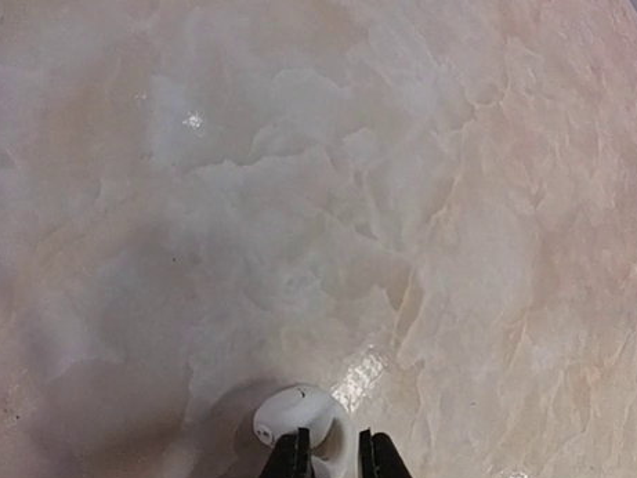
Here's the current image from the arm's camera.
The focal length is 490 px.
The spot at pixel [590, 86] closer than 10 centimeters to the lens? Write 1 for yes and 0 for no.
0
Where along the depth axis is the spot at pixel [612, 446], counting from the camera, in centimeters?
Close to 17.9 centimeters.
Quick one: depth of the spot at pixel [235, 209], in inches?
4.6 inches, roughly.
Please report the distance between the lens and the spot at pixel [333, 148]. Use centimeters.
Depth: 13.4 centimeters.
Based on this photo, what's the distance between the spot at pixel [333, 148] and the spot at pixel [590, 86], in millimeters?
About 182 millimeters.
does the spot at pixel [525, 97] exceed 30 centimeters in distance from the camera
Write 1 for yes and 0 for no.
0
